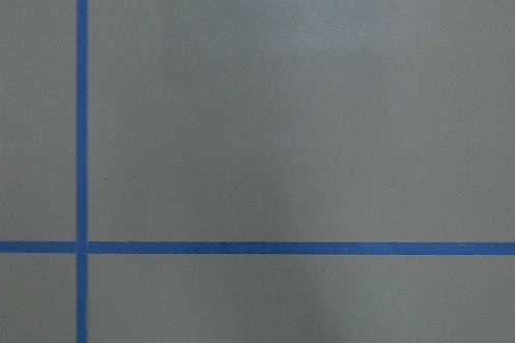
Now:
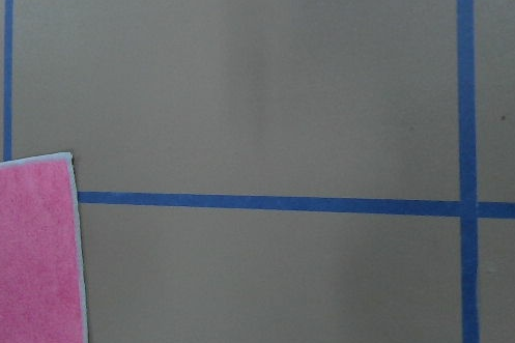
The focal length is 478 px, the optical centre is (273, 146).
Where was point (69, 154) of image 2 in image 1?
out of view
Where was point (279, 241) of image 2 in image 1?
out of view
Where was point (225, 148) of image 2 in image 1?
out of view
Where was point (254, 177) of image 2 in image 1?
out of view
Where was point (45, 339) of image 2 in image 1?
out of view
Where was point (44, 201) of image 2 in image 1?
out of view
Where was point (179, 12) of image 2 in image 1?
out of view
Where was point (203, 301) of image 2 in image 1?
out of view
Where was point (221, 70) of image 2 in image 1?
out of view
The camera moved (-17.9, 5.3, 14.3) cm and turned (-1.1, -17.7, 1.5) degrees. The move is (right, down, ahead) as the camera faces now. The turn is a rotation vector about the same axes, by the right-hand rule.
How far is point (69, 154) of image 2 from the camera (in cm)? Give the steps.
Same point in image 1: out of view, so can't triangulate
Depth by eye: about 41.2 cm
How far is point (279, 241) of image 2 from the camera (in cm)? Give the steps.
Same point in image 1: out of view, so can't triangulate
Depth by eye: about 34.3 cm
